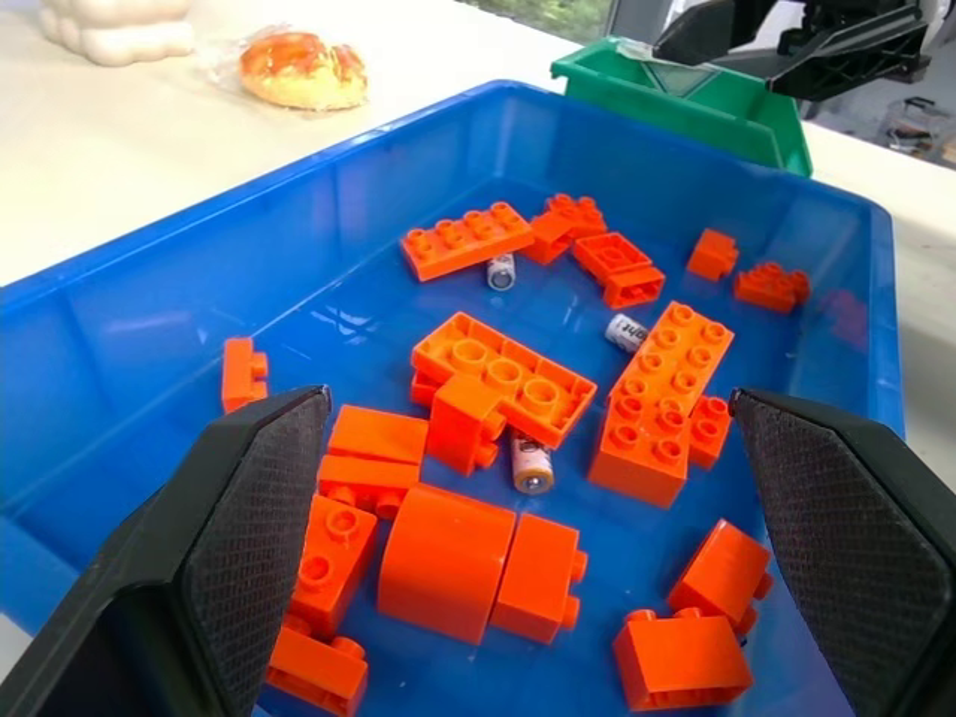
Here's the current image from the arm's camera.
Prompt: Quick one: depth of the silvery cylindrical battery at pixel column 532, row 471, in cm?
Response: around 19.8 cm

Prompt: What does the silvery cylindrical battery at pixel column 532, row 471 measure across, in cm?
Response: around 1.3 cm

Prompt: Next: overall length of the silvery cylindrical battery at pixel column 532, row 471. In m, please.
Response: around 0.019 m

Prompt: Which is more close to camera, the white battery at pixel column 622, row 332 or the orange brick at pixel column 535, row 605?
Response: the orange brick

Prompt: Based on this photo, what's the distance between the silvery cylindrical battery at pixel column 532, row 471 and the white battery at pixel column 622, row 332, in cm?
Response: around 9.7 cm

